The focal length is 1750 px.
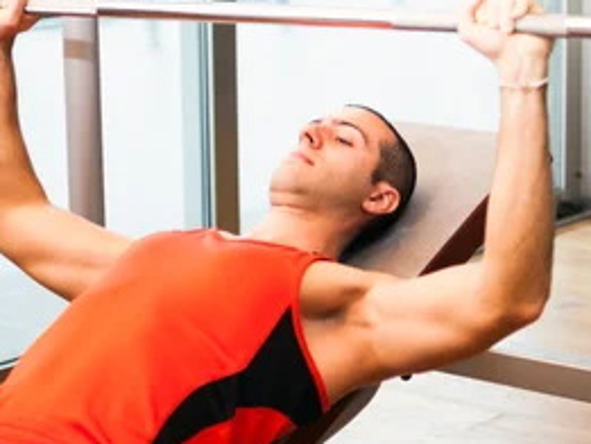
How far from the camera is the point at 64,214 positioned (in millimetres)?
2210

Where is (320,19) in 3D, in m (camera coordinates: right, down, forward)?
(0.03, -0.21, 1.82)

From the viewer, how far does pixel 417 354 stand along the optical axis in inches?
74.0

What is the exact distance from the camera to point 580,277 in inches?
163

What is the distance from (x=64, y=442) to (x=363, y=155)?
1.94 feet

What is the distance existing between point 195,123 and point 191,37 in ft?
0.60

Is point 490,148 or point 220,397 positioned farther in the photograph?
point 490,148

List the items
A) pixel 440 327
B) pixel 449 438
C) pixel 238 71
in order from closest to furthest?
pixel 440 327
pixel 449 438
pixel 238 71

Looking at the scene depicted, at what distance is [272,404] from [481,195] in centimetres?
50

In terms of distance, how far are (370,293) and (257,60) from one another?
2.00 metres

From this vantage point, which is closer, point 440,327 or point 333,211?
point 440,327

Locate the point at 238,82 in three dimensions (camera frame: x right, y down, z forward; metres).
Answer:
(-0.12, -0.30, 3.80)

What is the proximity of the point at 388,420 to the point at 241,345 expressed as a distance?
1.37 m

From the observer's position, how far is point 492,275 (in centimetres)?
178

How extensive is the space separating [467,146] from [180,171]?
140cm

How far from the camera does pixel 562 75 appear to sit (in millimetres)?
4697

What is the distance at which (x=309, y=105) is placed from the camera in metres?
4.07

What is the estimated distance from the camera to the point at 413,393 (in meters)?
3.38

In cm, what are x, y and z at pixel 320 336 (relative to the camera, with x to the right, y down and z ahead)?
(3, 13, 196)

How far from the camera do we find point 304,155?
7.15 feet

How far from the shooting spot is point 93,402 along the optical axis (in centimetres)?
186

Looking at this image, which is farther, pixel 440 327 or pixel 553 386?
pixel 553 386

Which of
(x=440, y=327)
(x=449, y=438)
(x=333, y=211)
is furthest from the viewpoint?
(x=449, y=438)
